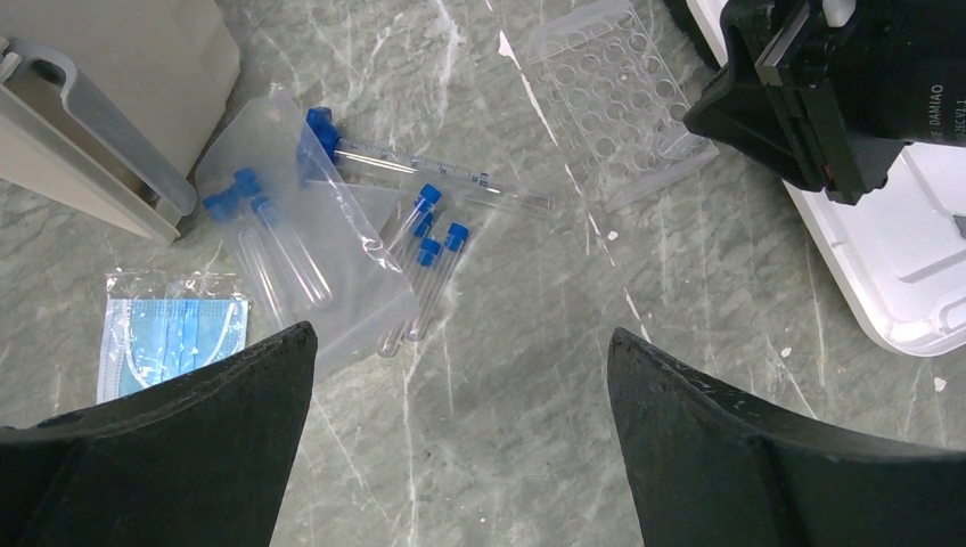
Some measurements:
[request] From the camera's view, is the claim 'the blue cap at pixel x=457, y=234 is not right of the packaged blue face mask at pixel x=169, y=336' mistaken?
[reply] Yes
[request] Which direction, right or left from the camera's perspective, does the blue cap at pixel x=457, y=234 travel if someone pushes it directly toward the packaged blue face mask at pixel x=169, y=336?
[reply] Left
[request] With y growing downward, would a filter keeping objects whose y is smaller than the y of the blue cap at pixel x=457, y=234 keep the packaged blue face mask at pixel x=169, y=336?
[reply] No
